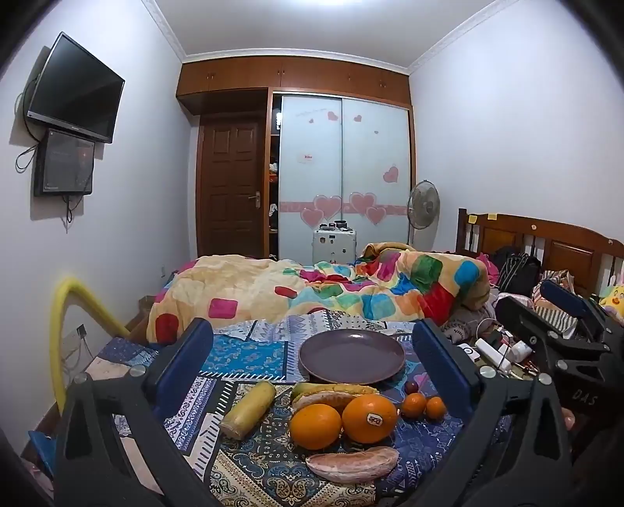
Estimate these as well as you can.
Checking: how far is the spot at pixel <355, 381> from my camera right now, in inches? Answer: 13.1 in.
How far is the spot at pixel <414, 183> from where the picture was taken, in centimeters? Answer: 232.4 cm.
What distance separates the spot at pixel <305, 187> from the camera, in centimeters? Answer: 222.1 cm.
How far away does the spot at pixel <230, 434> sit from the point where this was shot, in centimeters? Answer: 21.7 cm.
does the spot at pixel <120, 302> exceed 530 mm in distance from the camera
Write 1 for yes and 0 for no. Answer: 1
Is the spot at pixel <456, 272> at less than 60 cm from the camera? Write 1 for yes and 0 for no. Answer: 0
